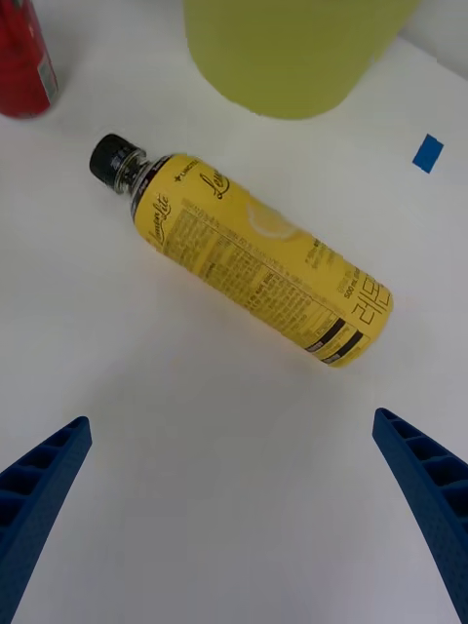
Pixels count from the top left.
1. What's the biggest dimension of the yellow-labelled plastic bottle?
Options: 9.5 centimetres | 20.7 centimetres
20.7 centimetres
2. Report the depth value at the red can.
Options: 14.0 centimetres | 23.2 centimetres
23.2 centimetres
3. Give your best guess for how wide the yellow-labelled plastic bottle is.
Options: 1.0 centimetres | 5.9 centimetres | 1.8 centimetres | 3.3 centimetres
5.9 centimetres
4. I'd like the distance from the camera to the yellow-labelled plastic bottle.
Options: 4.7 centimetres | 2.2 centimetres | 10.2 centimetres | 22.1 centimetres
22.1 centimetres
